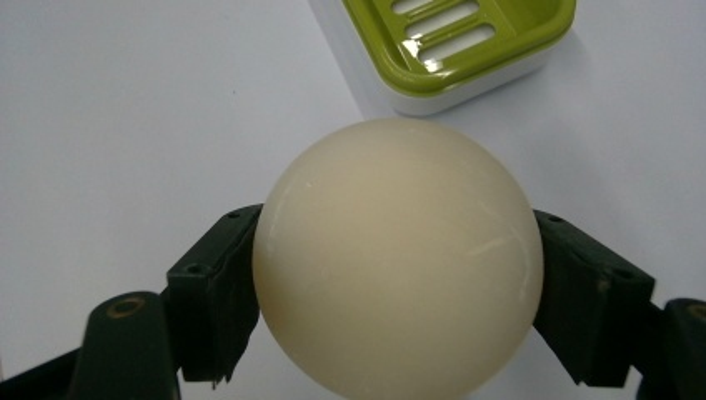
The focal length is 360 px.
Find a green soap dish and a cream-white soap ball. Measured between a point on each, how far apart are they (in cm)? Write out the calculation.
Green soap dish: pixel (450, 47), depth ≈ 18.8 cm
Cream-white soap ball: pixel (398, 250), depth ≈ 7.0 cm
Gap across the image ≈ 9.9 cm
Depth gap = 18.8 - 7.0 = 11.8 cm
Distance = √(gap across the image² + depth gap²) = √(9.9² + 11.8²) = 15.4 cm
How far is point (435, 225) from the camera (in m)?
0.07
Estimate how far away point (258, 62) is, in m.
0.20
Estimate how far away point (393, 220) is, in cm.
7.1
